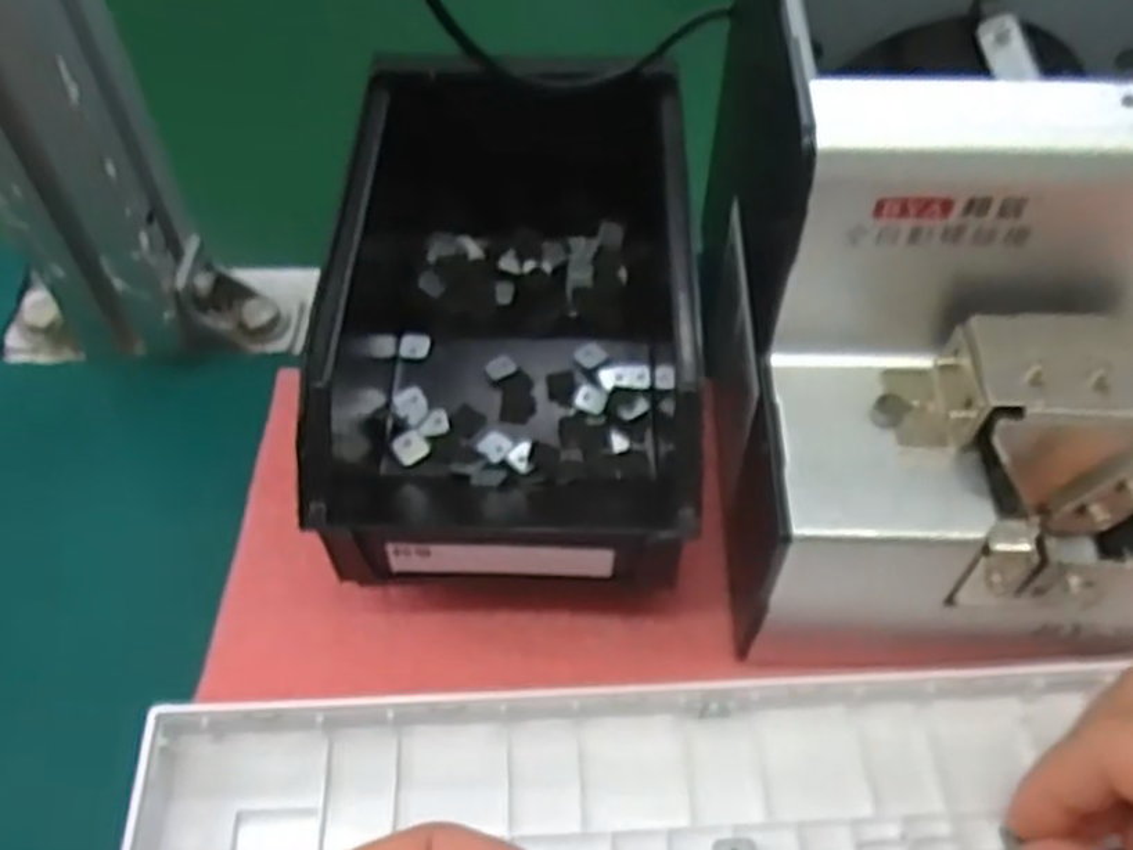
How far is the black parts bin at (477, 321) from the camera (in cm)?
32.2
